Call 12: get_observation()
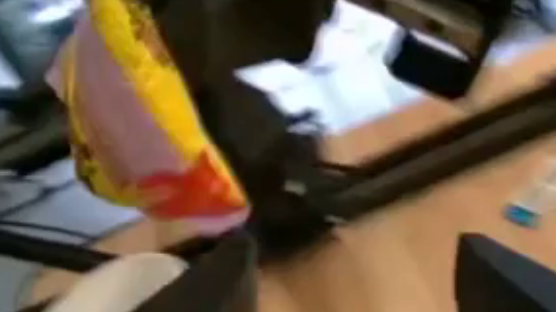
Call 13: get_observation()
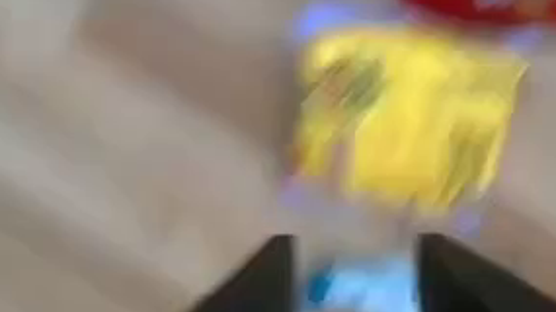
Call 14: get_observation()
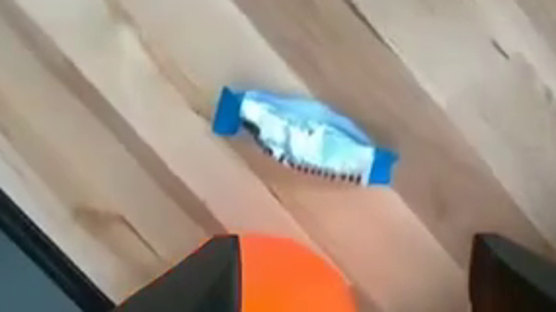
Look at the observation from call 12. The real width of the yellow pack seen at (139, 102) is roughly 31 millimetres.
